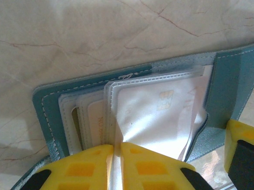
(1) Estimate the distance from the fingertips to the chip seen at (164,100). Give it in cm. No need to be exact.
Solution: 4
